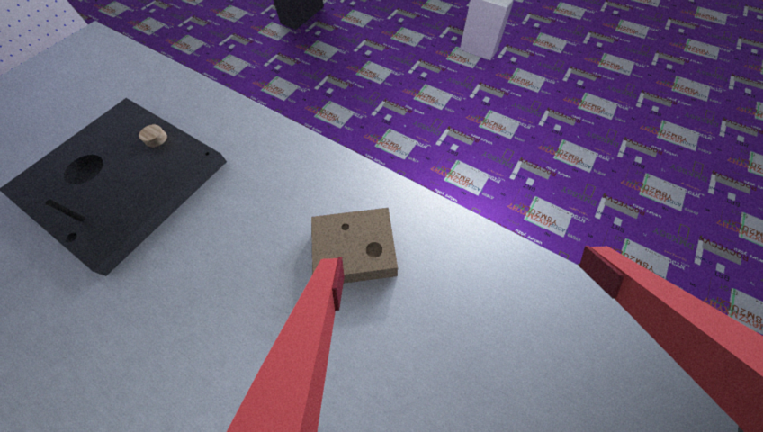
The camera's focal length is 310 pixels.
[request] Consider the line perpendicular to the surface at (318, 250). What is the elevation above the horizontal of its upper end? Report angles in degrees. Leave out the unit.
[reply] 90
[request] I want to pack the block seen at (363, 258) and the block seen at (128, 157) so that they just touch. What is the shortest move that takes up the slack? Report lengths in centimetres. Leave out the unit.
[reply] 18
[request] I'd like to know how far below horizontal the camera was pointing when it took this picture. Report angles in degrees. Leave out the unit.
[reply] 63
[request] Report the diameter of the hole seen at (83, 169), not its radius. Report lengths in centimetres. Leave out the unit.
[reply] 5
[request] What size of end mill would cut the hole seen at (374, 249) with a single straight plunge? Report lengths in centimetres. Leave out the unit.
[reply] 2
